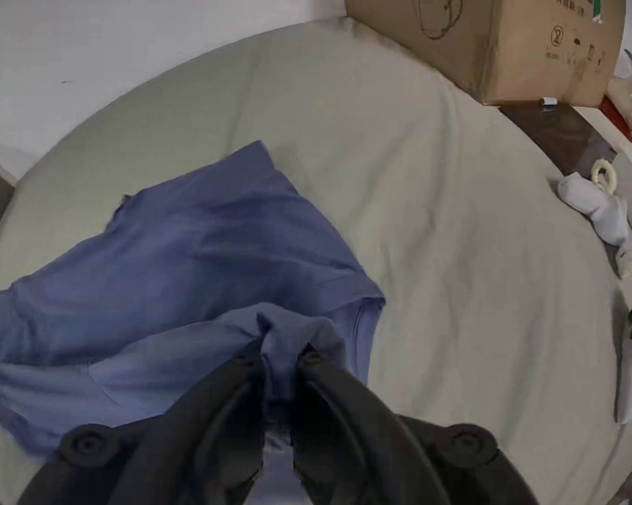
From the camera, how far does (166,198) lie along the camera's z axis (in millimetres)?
227

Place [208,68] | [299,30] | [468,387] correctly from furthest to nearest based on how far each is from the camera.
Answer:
[299,30] → [208,68] → [468,387]

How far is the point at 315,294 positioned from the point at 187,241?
12.8cm

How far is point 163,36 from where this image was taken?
1.512 ft

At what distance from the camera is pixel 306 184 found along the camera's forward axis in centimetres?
24.6

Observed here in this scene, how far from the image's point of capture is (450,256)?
19.8cm

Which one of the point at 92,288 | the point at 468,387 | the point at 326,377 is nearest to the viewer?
the point at 326,377

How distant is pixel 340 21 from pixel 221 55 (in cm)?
34.8

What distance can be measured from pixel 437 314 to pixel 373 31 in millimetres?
637

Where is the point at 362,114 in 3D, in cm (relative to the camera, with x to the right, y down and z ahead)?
(6.5, -17.4, 29.1)

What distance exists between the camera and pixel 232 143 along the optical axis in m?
0.294

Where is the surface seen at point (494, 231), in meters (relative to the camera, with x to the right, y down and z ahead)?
(0.168, -0.016, 0.203)

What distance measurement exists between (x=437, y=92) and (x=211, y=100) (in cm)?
37.3

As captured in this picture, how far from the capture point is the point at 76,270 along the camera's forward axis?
0.681ft

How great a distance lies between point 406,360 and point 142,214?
10.97 inches

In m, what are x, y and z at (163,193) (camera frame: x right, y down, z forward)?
(-0.159, -0.062, 0.229)

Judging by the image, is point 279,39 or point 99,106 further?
point 99,106

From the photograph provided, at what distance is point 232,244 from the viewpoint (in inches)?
8.09

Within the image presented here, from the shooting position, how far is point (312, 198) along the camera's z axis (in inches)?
9.34

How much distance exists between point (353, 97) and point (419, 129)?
0.107 meters

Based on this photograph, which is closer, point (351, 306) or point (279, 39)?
point (351, 306)

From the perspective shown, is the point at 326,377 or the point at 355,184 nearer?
the point at 326,377

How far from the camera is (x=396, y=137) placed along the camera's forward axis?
0.875ft
